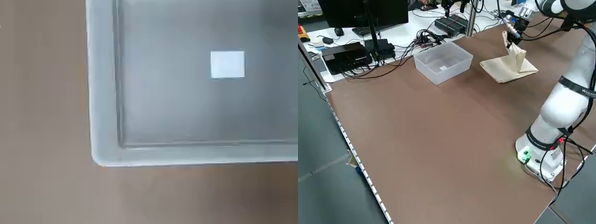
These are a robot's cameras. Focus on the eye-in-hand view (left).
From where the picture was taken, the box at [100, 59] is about 471 mm away.
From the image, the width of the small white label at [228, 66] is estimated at 47 mm.
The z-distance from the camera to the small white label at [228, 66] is 549 mm.
